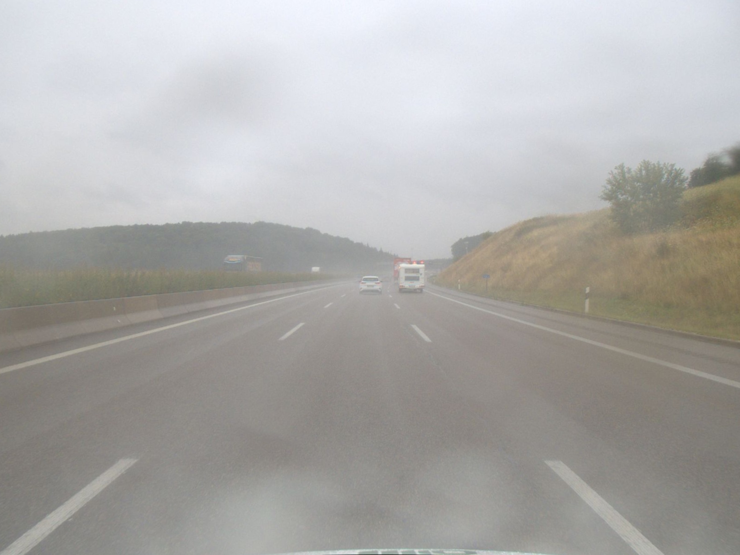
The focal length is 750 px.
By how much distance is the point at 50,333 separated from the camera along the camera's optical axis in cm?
1619

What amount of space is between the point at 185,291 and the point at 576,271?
27368mm

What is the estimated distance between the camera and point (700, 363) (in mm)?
13217

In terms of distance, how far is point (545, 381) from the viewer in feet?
36.5

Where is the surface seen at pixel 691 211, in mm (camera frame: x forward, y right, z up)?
(54096, 23420, 4604)

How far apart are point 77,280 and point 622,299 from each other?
24.2 meters

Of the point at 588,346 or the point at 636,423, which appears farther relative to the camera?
the point at 588,346

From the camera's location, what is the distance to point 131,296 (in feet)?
81.6

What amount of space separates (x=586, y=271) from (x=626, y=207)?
9.40 metres

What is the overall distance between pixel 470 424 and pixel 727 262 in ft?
82.6

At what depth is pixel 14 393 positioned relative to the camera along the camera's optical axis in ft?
32.3

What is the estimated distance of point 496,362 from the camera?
13.2 meters

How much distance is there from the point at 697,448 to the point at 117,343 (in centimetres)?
1309

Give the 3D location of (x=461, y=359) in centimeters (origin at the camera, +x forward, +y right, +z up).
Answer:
(1376, 169, -143)

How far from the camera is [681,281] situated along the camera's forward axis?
100 ft

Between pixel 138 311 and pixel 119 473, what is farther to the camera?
pixel 138 311

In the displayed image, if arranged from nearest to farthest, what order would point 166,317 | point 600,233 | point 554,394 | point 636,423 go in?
point 636,423
point 554,394
point 166,317
point 600,233

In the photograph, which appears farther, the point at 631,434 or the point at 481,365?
the point at 481,365

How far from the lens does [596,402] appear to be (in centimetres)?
920

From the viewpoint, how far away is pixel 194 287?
32220 millimetres

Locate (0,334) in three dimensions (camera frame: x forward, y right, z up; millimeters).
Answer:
(14305, -7026, -1033)

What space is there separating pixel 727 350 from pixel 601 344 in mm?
2580

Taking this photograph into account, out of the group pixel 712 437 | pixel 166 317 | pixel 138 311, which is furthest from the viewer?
pixel 166 317
